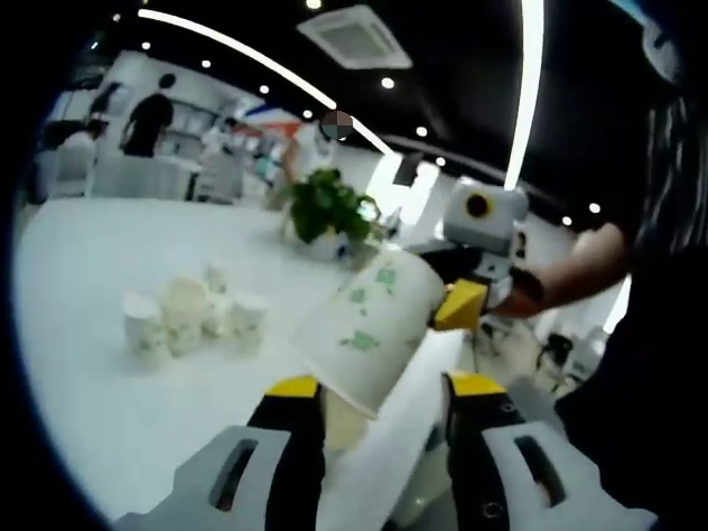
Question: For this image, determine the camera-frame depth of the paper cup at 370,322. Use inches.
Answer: 4.5 in

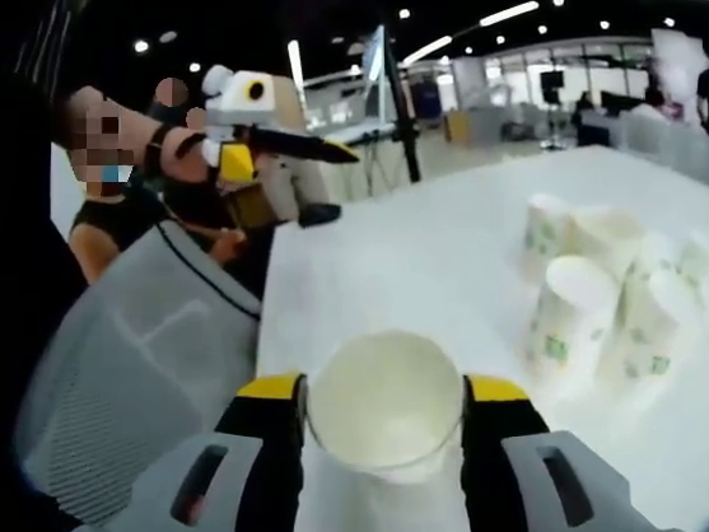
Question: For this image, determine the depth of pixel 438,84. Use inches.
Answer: 161.0 in

